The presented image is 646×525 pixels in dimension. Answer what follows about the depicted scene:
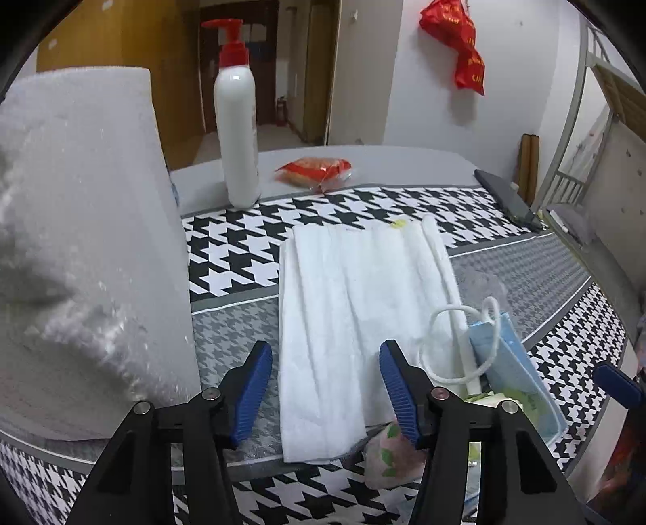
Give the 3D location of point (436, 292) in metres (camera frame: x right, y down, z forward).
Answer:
(0.064, 0.006, 0.134)

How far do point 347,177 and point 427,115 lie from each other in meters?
1.210

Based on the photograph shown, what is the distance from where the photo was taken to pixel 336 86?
4.614ft

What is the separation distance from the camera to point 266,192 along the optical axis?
267 mm

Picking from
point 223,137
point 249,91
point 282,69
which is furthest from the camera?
point 282,69

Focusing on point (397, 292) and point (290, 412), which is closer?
point (290, 412)

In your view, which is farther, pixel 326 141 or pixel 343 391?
pixel 326 141

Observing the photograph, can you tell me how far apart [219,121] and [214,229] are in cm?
10.3

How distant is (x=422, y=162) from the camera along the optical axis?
1.218ft

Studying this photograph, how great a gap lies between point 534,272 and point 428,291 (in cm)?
19.8

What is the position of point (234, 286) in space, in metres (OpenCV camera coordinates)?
(-0.067, 0.004, 0.177)

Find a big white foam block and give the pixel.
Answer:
(81, 242)

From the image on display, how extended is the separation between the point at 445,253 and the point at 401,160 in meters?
0.292

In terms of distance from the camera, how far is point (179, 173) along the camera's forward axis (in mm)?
309

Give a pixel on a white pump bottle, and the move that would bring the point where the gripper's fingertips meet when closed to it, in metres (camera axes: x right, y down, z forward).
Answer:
[238, 133], offset (-0.075, -0.164, 0.051)

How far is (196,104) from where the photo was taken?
214.3 cm

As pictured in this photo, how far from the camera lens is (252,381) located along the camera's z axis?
89 mm

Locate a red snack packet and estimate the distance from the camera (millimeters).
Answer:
(315, 172), 262 millimeters

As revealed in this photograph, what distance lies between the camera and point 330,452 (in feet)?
0.299

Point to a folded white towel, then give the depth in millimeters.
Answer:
(355, 323), 126 millimeters

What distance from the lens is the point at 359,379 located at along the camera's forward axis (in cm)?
11.3
